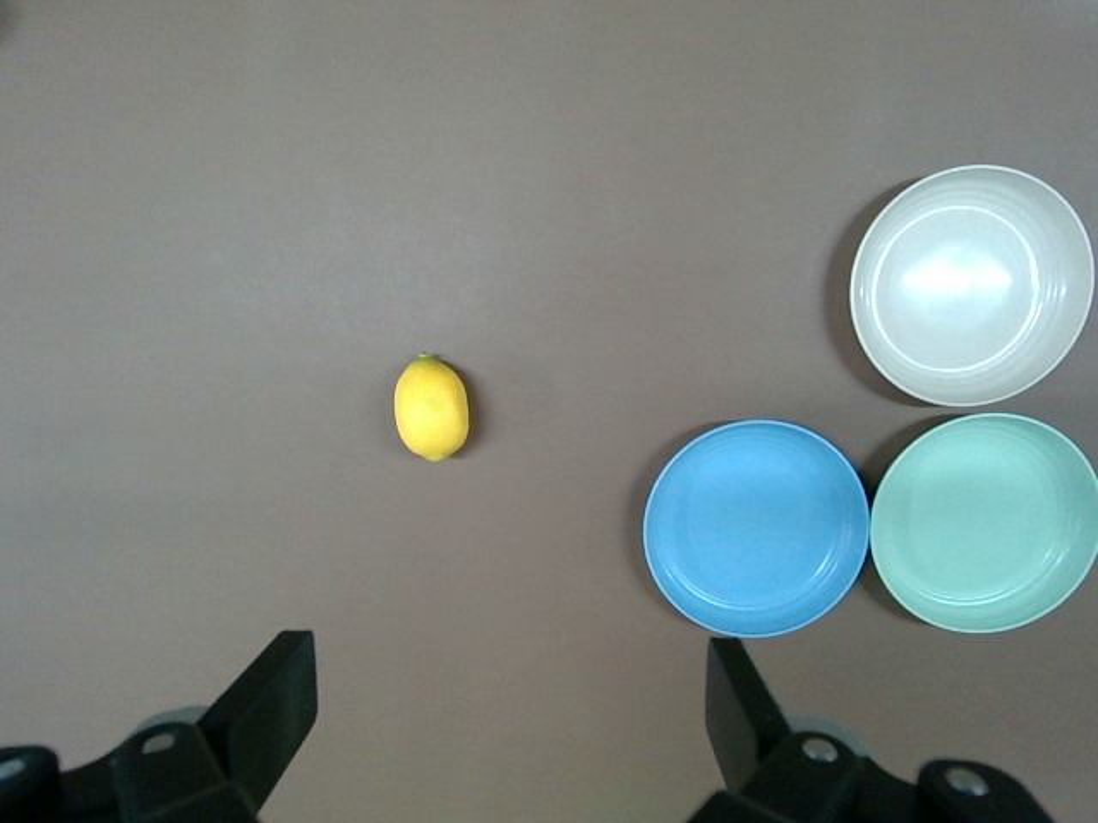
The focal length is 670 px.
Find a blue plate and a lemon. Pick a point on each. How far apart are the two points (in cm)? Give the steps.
Blue plate: pixel (755, 528), depth ~ 60.1 cm
Lemon: pixel (429, 407), depth ~ 54.9 cm
Gap in the image plane ~ 30.5 cm
Depth gap = 60.1 - 54.9 = 5.2 cm
Distance = sqrt(gap in the image plane**2 + depth gap**2) = sqrt(30.5**2 + 5.2**2) = 30.9 cm
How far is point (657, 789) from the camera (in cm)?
64.3
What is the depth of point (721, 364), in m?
0.59
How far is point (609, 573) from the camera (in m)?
0.62
